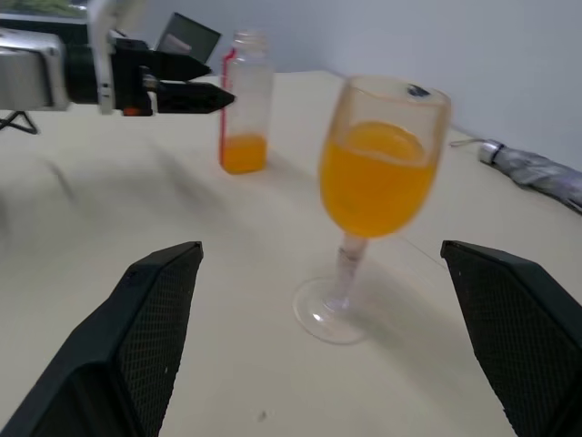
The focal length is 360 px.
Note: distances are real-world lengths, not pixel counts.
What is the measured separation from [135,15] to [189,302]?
1.050ft

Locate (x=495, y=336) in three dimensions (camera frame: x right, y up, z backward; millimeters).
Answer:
(46, -26, -78)

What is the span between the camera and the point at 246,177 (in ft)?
1.470

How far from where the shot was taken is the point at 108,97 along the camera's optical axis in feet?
1.044

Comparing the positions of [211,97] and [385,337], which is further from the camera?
[211,97]

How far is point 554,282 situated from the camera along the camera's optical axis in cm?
7.1

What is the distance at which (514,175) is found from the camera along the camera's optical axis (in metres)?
0.530

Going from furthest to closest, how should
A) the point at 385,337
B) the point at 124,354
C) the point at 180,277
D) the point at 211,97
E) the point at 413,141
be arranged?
1. the point at 211,97
2. the point at 385,337
3. the point at 413,141
4. the point at 180,277
5. the point at 124,354

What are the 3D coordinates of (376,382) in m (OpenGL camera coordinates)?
(0.062, -0.113, -0.244)

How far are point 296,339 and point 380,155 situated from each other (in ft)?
0.492

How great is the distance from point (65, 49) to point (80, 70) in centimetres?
2.0

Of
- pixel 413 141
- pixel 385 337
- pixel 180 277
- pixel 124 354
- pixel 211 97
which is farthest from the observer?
pixel 211 97

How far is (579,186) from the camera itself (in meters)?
0.476

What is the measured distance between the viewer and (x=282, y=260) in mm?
332

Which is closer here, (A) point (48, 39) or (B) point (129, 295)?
(B) point (129, 295)

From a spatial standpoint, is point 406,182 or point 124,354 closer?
point 124,354

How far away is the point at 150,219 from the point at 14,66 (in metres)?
0.165

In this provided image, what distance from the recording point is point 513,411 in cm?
7.2

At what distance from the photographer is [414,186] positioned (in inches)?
7.97

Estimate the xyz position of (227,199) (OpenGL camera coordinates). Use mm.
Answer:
(-66, 20, -402)

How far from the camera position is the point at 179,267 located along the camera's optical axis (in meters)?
0.084

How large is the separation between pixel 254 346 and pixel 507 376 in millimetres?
204

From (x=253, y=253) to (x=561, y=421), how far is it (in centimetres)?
28.3
